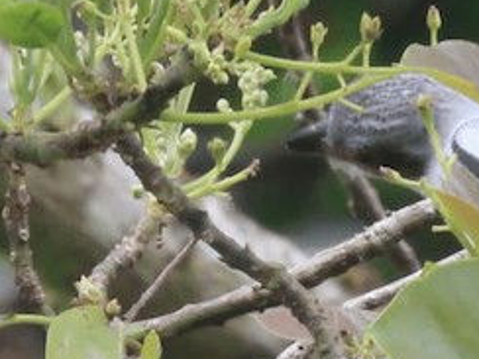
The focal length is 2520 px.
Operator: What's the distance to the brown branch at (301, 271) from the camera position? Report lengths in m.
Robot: About 0.868 meters
